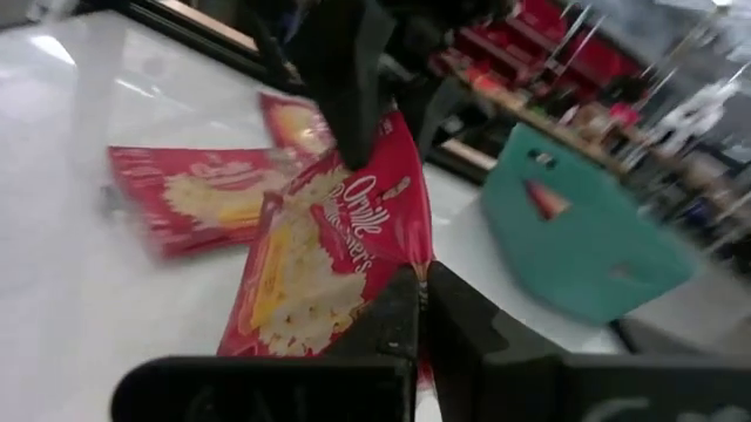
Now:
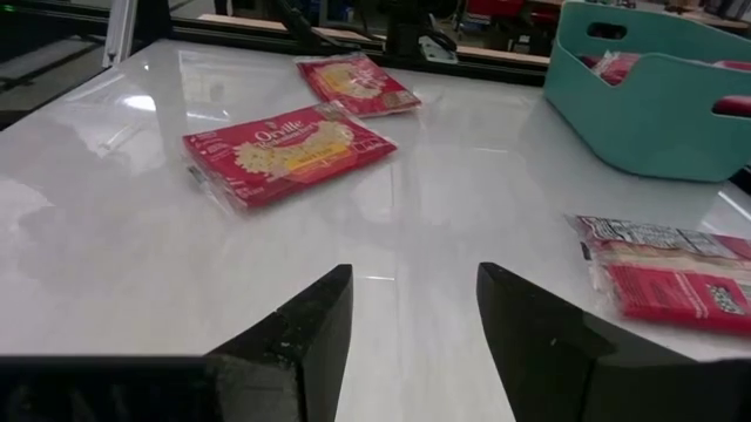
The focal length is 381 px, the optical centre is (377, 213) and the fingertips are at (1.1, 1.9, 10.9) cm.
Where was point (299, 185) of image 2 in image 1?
[227, 241]
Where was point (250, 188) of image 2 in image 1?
[173, 232]
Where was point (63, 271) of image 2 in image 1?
out of view
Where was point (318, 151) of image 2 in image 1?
[258, 206]
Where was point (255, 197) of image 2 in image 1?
[175, 244]
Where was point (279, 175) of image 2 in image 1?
[210, 224]
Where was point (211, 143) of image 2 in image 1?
[140, 164]
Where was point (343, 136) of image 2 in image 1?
[288, 194]
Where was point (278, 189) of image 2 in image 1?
[202, 240]
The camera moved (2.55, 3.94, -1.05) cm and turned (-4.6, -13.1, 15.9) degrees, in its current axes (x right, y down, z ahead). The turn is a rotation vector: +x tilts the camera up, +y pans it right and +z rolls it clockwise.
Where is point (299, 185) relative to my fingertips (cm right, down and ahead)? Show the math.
In image 1: (227, 241)
Lens distortion: small
Corrected for the turn = (227, 241) rotated by (4.6, 13.1, -15.9) degrees = (329, 236)
Shift in y = 236 - 185 = 51 px
Pixels from centre = 236 - 213 = 23 px
Depth = (focal length * move down - pixels from centre * move ahead) / shift = (381 * 3.94 - 23 * (-1.05)) / 51 = (1501.14 - (-24.15)) / 51 = 1525.29 / 51 = 29.9 cm
Right of the camera = (x - centre x) * depth / focal length = (299 - 377) * 29.9 / 381 = -6.1 cm
Down from the camera = (y - centre y) * depth / focal length = (185 - 213) * 29.9 / 381 = -2.2 cm
Offset = (right, down, depth) - fingertips = (-6.1, -2.2, 29.9) - (1.1, 1.9, 10.9) = (-7.2, -4.1, 19.0) cm
If I closed now, would that point be between the fingertips? no
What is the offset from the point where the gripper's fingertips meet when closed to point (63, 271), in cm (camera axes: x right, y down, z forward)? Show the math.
In image 1: out of view, so can't triangulate
Estimated depth: about 21.9 cm
Right of the camera: about -18.3 cm
Down from the camera: about 3.4 cm
Offset = (right, down, depth) - fingertips = (-18.3, 3.4, 21.9) - (1.1, 1.9, 10.9) = (-19.4, 1.5, 11.0) cm
If I closed now, would that point be between the fingertips? no
